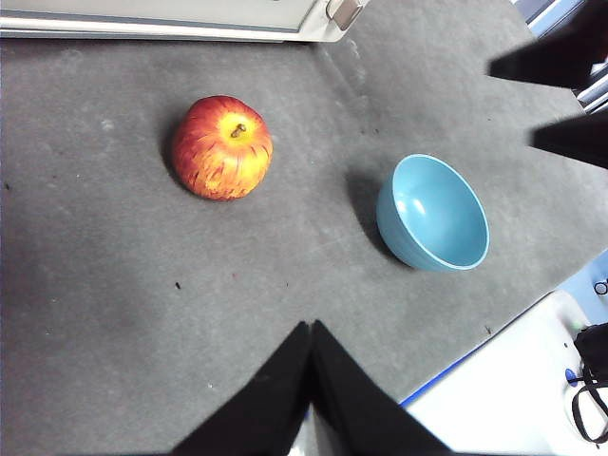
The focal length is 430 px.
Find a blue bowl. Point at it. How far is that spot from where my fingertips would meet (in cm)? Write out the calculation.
Where the fingertips would meet: pixel (314, 332), depth ≈ 12.3 cm
Blue bowl: pixel (434, 214), depth ≈ 47.4 cm
Ahead = object depth − fingertip depth = 47.4 − 12.3 = 35.1 cm
Right of the fingertips ≈ 13.5 cm
Down from the fingertips ≈ -4.5 cm
Distance = √(ahead² + right² + down²) = √(35.1² + 13.5² + (-4.5)²) = 37.9 cm
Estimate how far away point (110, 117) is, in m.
0.339
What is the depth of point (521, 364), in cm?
46.1
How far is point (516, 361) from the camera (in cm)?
45.9
